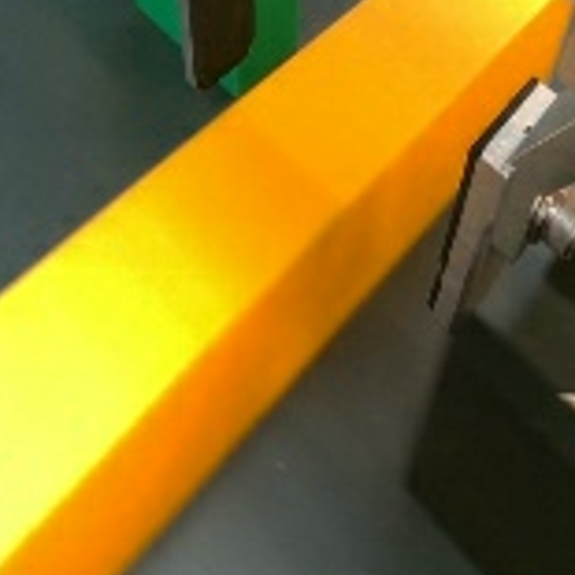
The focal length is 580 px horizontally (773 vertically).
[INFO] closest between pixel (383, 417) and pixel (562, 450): pixel (562, 450)
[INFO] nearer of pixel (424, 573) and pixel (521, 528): pixel (521, 528)
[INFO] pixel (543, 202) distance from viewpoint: 4.3 inches
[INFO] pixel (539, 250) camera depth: 6.6 inches
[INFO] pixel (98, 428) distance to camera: 4.1 inches
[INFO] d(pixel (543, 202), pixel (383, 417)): 2.2 inches
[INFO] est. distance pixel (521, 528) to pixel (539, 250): 3.1 inches
